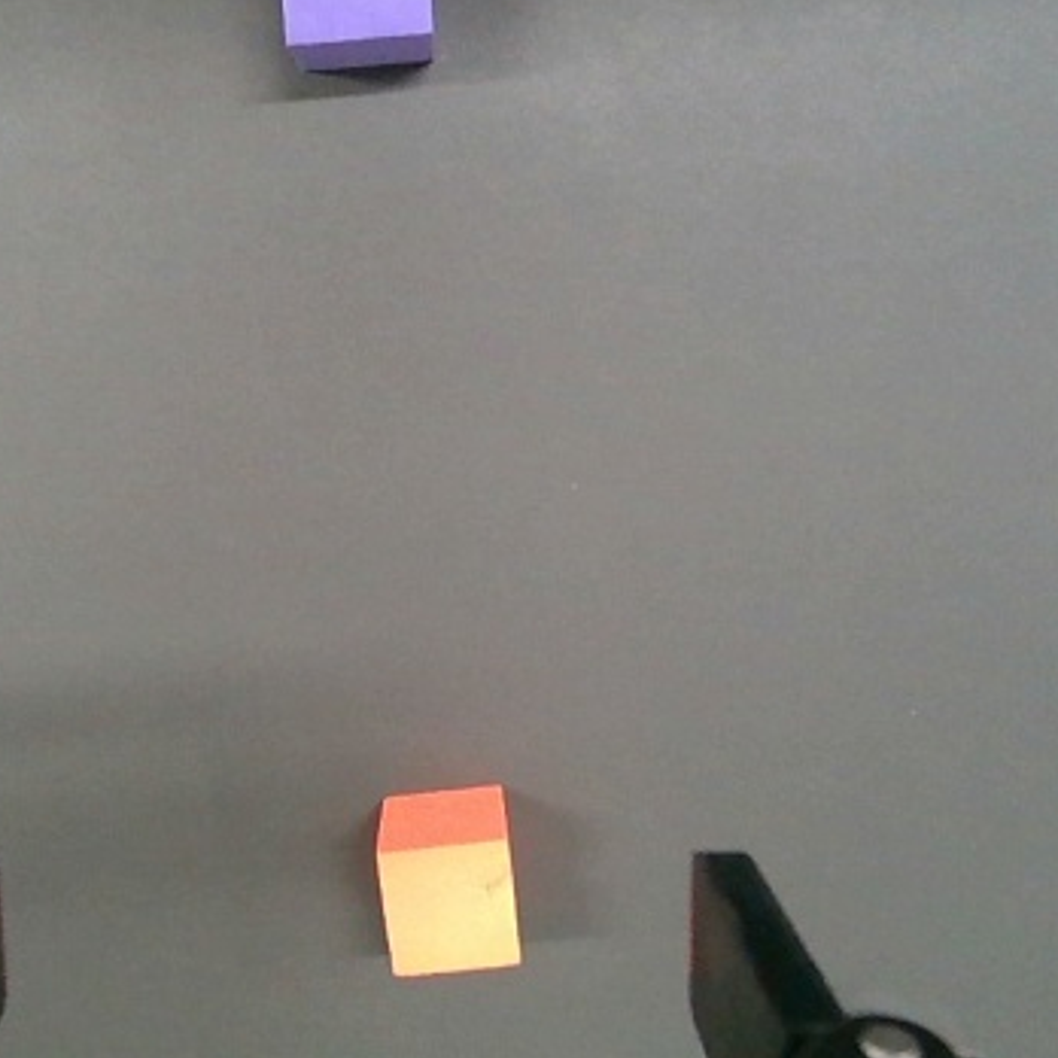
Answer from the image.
Input: Give me the width of the orange block at (442, 840), please. Use cm. Digits only.
Output: 6.1
Input: Figure out the length of the orange block at (442, 840). Use cm. Digits only.
Output: 8.5
Input: What's the range from the camera to the orange block at (442, 840) (cm)? Digits only.
Output: 55.0
